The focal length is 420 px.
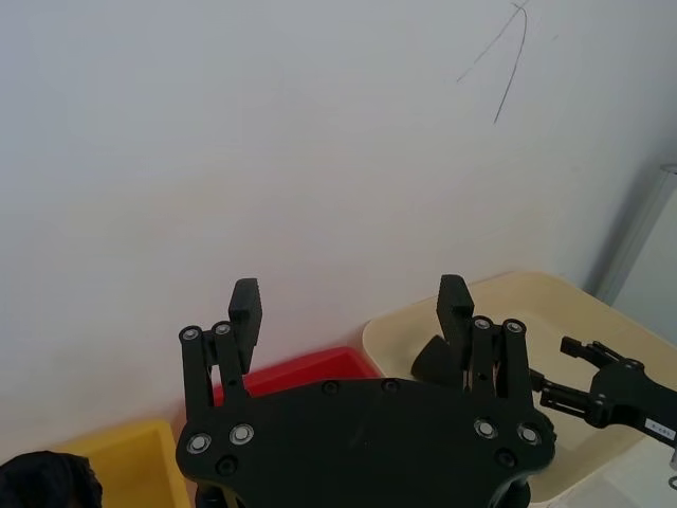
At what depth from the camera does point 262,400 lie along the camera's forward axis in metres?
0.108

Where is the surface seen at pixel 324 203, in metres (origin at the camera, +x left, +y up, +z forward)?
(0.014, 0.051, 0.386)

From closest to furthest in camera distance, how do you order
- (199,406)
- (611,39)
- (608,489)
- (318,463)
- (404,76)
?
(318,463) < (199,406) < (404,76) < (608,489) < (611,39)

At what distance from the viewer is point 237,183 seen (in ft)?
1.089

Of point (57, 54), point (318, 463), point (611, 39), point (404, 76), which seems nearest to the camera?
point (318, 463)

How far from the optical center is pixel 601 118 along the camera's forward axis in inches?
22.38

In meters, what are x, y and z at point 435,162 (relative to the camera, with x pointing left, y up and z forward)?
(-0.102, 0.102, 0.440)

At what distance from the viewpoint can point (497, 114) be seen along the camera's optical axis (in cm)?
45.8

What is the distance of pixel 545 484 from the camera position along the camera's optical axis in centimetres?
39.9

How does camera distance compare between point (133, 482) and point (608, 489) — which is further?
point (608, 489)

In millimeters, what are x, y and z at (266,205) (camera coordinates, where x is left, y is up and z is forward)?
(62, 45, 355)

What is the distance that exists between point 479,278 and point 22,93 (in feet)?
1.758

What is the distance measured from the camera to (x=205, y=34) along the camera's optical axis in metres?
0.273

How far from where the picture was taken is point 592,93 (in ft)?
1.749

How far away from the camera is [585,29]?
469 mm

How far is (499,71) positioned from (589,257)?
47.7 centimetres

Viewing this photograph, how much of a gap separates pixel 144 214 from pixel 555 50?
0.461 metres

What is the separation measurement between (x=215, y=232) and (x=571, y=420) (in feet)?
1.490

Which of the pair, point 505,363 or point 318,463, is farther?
point 505,363

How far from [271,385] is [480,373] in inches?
12.86

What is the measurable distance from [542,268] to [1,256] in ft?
2.243

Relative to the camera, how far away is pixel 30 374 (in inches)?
12.28

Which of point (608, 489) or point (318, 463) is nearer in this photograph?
point (318, 463)
